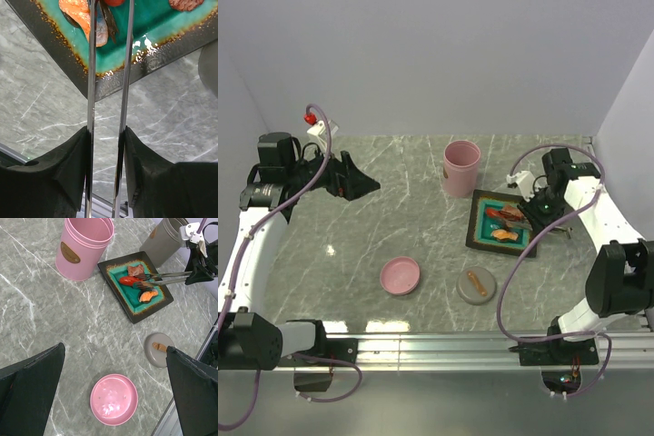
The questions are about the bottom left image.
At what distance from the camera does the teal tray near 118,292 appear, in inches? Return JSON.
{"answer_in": 20.6}
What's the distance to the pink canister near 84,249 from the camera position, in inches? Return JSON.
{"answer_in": 15.3}
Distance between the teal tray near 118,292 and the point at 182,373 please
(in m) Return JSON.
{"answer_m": 0.438}
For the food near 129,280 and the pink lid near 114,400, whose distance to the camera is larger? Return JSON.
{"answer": "food"}
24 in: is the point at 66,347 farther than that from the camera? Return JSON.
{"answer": false}
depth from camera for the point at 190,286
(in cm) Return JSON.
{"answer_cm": 71.2}
